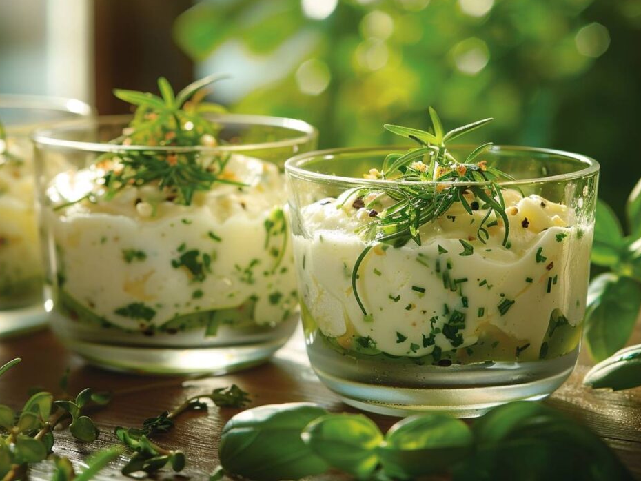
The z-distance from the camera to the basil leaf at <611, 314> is 46.2 cm.
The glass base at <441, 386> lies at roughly 41.0 cm from the camera.
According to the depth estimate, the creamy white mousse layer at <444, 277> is 39.9 cm from the camera.
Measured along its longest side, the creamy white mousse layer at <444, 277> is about 7.6 cm.
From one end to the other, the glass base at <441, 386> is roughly 6.6 cm.
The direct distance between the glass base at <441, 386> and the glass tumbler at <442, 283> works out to 3.0 cm.
